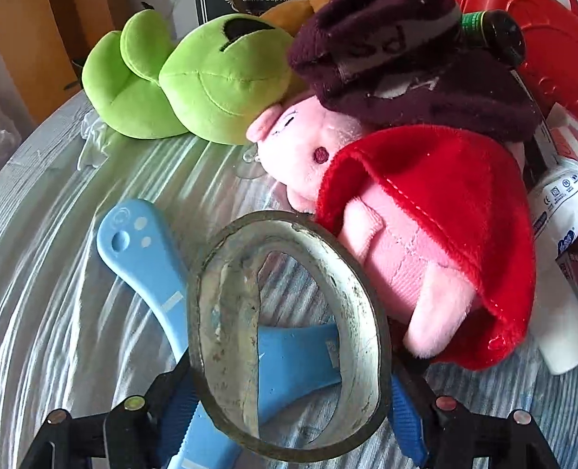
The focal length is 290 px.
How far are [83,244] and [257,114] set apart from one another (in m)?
0.157

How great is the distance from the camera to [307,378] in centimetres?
12.6

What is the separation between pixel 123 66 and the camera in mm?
164

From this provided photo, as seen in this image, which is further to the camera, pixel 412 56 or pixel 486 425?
pixel 412 56

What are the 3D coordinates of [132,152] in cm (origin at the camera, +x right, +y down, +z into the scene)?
(-14.3, -8.0, 22.9)

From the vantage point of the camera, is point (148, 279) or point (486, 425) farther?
point (148, 279)

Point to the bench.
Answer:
(32, 307)

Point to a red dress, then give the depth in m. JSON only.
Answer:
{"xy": [478, 195], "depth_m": 0.082}

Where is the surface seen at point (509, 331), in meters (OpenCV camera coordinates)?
(0.083, 0.033, 0.079)

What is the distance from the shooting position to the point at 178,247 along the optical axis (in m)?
0.175

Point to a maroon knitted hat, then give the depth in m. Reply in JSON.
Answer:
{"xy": [405, 65], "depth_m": 0.111}

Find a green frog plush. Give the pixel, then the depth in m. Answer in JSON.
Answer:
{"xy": [176, 83], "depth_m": 0.156}

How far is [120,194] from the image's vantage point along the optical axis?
0.203m

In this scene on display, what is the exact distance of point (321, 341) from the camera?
136 mm

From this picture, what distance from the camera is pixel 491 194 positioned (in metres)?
0.081

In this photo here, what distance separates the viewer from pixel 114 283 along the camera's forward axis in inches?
6.20

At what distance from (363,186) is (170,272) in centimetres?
11.7

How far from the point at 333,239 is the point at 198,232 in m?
0.105

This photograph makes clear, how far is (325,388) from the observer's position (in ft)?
0.429

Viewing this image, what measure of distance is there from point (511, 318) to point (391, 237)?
0.182 feet

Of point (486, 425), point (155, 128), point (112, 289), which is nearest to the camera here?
point (486, 425)
